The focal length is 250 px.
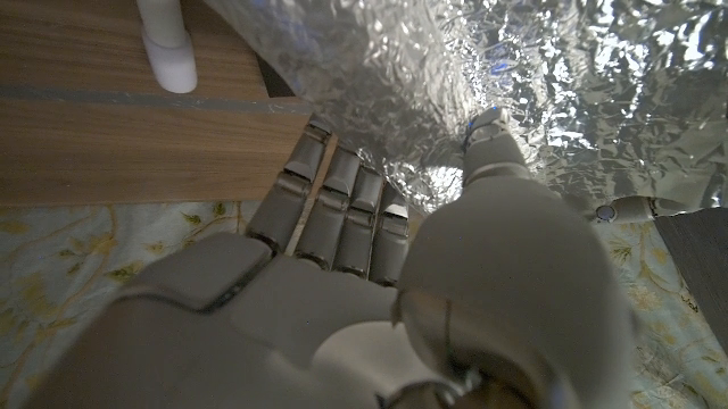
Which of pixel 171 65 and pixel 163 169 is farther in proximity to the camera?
pixel 163 169

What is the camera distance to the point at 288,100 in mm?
314

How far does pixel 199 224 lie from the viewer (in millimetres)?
503

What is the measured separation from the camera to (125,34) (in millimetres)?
224

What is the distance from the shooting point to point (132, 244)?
0.457 metres

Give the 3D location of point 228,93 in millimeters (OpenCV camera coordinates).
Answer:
(-163, -128, 293)

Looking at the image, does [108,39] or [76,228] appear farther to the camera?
[76,228]

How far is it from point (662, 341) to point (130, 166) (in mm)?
1124

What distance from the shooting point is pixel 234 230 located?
1.667 ft

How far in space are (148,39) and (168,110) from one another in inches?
4.57

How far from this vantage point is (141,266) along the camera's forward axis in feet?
1.487

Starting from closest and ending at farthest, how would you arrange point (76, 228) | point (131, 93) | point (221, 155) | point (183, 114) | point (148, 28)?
point (148, 28) → point (131, 93) → point (183, 114) → point (221, 155) → point (76, 228)

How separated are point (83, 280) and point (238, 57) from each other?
457 mm

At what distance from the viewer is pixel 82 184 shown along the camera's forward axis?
0.394 m

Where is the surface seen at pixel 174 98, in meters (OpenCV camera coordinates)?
(-0.220, -0.121, 0.286)

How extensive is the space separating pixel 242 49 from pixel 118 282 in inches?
17.46

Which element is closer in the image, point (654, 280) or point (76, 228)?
point (76, 228)

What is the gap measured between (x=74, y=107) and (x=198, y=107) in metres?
0.121

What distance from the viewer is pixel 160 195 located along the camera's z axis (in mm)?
462

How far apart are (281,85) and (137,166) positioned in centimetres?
28.2

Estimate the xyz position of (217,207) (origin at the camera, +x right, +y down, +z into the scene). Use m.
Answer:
(-0.312, -0.011, 0.522)

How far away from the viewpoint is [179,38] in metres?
0.207

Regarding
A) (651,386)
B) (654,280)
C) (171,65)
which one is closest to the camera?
(171,65)
